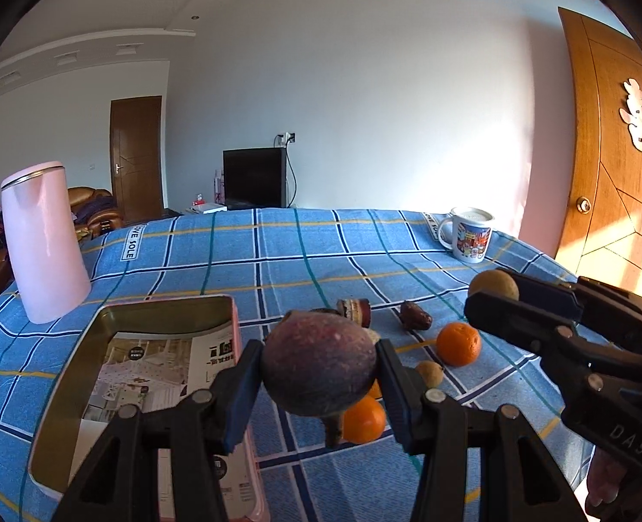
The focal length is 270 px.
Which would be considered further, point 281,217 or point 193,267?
point 281,217

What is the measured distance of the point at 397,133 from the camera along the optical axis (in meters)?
1.22

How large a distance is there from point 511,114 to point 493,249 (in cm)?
84.4

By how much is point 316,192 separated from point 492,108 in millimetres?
1186

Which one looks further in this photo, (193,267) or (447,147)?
(447,147)

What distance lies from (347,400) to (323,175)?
1651mm

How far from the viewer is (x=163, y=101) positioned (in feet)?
10.28

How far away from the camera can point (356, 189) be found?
149.6 centimetres

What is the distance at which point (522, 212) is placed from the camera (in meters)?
0.91

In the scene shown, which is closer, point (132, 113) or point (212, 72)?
point (212, 72)

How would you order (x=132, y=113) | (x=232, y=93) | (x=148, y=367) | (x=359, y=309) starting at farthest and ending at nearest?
(x=132, y=113) > (x=232, y=93) > (x=359, y=309) > (x=148, y=367)

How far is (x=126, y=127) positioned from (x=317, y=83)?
3.40 metres

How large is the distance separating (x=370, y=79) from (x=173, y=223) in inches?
52.66

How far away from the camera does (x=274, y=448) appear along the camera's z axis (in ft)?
0.47

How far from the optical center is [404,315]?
273 mm

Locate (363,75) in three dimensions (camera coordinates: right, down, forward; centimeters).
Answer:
(23.9, -105.9, 121.9)

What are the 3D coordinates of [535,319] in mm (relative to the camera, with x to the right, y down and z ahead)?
(86, 22, 78)

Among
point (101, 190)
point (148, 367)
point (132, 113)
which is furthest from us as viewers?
point (132, 113)

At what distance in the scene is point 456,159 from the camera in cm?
106.7

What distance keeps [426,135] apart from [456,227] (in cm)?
88.9

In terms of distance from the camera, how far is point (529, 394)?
0.557 feet

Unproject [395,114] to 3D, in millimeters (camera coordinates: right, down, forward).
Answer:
(390, -773, 1193)

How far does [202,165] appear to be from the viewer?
2.69m
